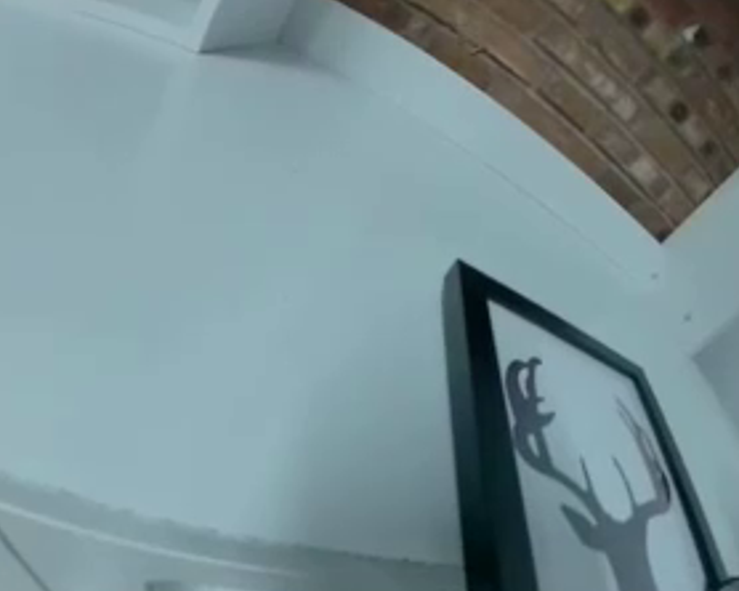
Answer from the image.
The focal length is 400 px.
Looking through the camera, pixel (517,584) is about 3.2 inches away.
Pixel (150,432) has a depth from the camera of 4.0 inches.
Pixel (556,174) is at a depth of 23.0 inches.
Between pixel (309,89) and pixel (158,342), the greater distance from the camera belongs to pixel (309,89).
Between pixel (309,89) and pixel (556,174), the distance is 14.8 inches.
